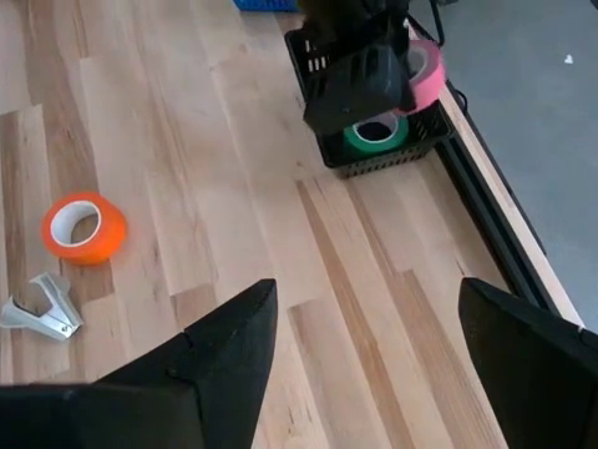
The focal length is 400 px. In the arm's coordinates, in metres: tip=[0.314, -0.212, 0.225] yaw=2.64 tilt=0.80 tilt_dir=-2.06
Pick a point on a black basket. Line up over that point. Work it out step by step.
Black basket: at (346, 160)
Spot straight below the gripper: (353, 372)
Error right in the image: about -0.004 m
Error up in the image: about 0.177 m
Image right, in the arm's axes = (cos(yaw), sin(yaw)) = (cos(2.64), sin(2.64)) = (-0.877, 0.481)
Image up, in the arm's axes = (-sin(yaw), cos(yaw)) = (-0.481, -0.877)
Move = error right * image right + error up * image up = -0.004 * (-0.877, 0.481) + 0.177 * (-0.481, -0.877) = (-0.082, -0.157) m
Target = tip + move = (0.314, -0.212) + (-0.082, -0.157) = (0.232, -0.369) m
Distance to move = sqrt((-0.082)^2 + (-0.157)^2) = 0.177 m
Lined up before the move (within 0.02 m)? 0.177 >= 0.02, so no
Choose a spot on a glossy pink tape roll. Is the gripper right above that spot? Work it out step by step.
Glossy pink tape roll: at (424, 56)
Spot straight below the gripper: (353, 372)
Error right in the image: about 0.057 m
Error up in the image: about 0.225 m
Image right, in the arm's axes = (cos(yaw), sin(yaw)) = (cos(2.64), sin(2.64)) = (-0.877, 0.481)
Image up, in the arm's axes = (-sin(yaw), cos(yaw)) = (-0.481, -0.877)
Move = error right * image right + error up * image up = 0.057 * (-0.877, 0.481) + 0.225 * (-0.481, -0.877) = (-0.158, -0.170) m
Target = tip + move = (0.314, -0.212) + (-0.158, -0.170) = (0.156, -0.382) m
Distance to move = sqrt((-0.158)^2 + (-0.170)^2) = 0.232 m
Lined up (within 0.02 m)? 0.232 >= 0.02, so no
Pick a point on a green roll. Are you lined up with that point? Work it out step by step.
Green roll: at (369, 145)
Spot straight below the gripper: (353, 372)
Error right in the image: about 0.016 m
Error up in the image: about 0.193 m
Image right, in the arm's axes = (cos(yaw), sin(yaw)) = (cos(2.64), sin(2.64)) = (-0.877, 0.481)
Image up, in the arm's axes = (-sin(yaw), cos(yaw)) = (-0.481, -0.877)
Move = error right * image right + error up * image up = 0.016 * (-0.877, 0.481) + 0.193 * (-0.481, -0.877) = (-0.107, -0.162) m
Target = tip + move = (0.314, -0.212) + (-0.107, -0.162) = (0.207, -0.374) m
Distance to move = sqrt((-0.107)^2 + (-0.162)^2) = 0.194 m
Lined up (within 0.02 m)? 0.194 >= 0.02, so no
